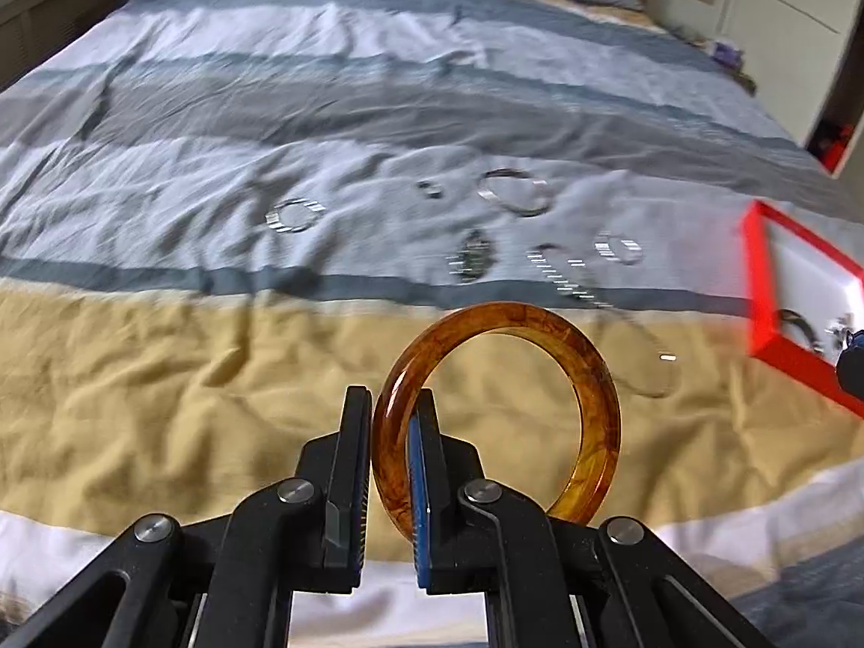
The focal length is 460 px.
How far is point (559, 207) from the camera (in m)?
0.408
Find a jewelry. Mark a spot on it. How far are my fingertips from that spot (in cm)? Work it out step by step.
Where the fingertips would meet: pixel (387, 403), depth ≈ 13.1 cm
Jewelry: pixel (542, 185), depth ≈ 43.1 cm
Forward = object depth − fingertip depth = 43.1 − 13.1 = 30.0 cm
Right of the fingertips ≈ 15.2 cm
Down from the fingertips ≈ -13.1 cm
Total distance = √(forward² + right² + down²) = √(30.0² + 15.2² + (-13.1)²) = 36.1 cm
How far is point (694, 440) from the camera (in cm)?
24.8
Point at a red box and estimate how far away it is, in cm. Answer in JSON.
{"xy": [762, 227], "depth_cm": 36.7}
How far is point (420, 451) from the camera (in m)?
0.096
